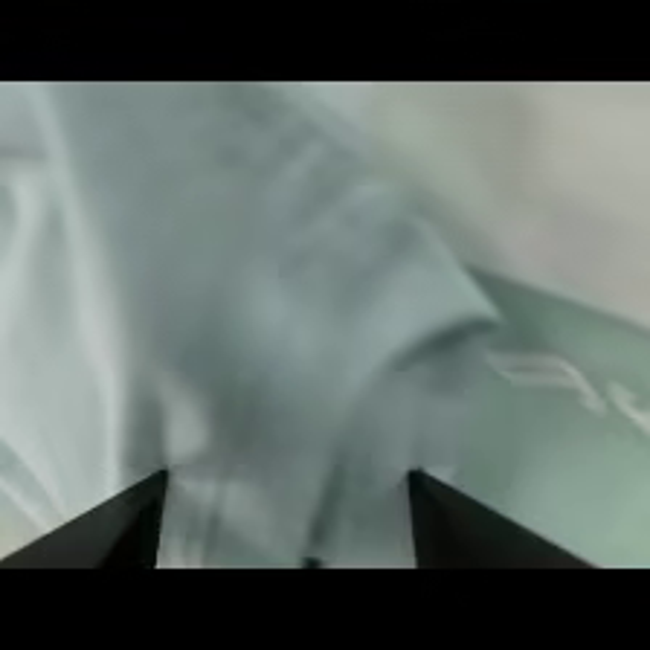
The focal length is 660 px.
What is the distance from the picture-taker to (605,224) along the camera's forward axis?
5.66 inches

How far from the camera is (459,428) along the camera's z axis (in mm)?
180

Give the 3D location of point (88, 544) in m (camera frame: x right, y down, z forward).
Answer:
(-0.041, 0.039, 0.142)

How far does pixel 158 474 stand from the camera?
0.625 ft

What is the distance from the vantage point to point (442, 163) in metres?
0.159

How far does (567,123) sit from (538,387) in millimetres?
61

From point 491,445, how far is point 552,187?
6.8cm

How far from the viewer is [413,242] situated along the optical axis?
0.168 metres

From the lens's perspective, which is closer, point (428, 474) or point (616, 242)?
point (616, 242)

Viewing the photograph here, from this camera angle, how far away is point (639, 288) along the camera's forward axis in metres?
0.144

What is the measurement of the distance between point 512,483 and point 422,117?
9.7 cm

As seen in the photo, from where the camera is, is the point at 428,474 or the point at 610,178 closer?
the point at 610,178

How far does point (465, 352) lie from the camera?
0.561 feet

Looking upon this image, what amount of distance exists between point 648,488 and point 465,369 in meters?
0.050

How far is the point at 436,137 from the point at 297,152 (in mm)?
37

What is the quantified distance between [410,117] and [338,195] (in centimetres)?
2.6

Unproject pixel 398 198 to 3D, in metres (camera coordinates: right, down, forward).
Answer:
(0.030, -0.041, 0.168)

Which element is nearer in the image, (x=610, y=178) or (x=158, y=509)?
(x=610, y=178)

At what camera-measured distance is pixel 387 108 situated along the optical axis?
0.533ft

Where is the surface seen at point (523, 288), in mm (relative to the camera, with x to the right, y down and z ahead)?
(57, -17, 158)

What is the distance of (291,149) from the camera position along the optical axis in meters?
0.176
